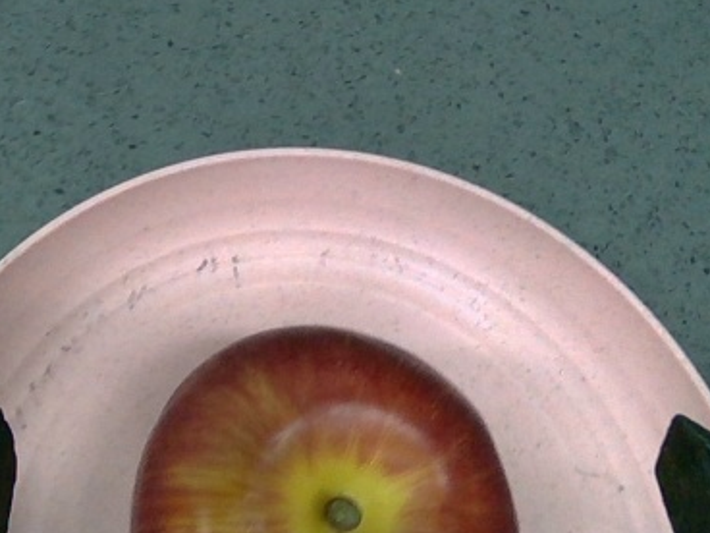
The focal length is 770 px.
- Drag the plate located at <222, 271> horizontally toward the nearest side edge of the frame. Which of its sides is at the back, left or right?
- Right
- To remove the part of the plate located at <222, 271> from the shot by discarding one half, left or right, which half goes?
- Left
